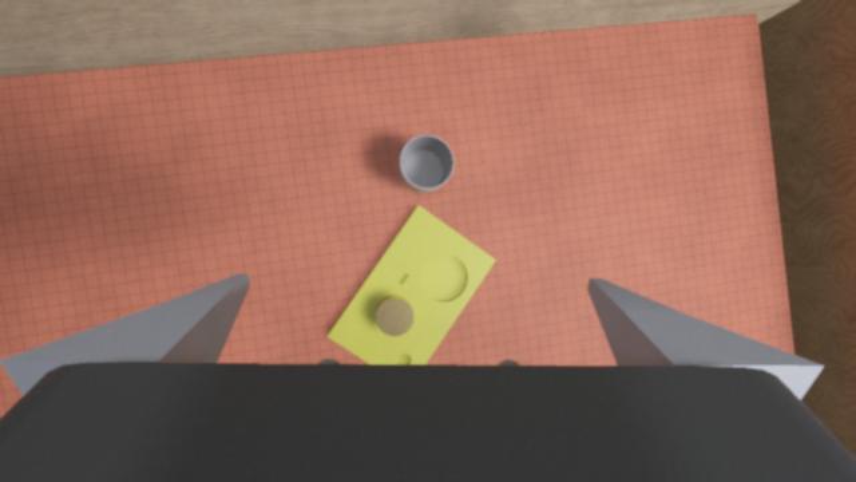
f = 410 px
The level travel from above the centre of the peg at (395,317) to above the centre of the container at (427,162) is 15 cm.
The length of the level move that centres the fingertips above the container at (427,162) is 9 cm.
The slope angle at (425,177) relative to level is 0 degrees.
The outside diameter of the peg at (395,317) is 4 cm.
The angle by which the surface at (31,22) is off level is 0 degrees.
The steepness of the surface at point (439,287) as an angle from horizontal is 0 degrees.
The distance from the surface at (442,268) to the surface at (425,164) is 11 cm.
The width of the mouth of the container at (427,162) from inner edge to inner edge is 5 cm.
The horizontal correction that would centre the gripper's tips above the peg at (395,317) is 7 cm.
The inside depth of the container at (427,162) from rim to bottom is 5 cm.
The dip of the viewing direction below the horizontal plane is 83 degrees.
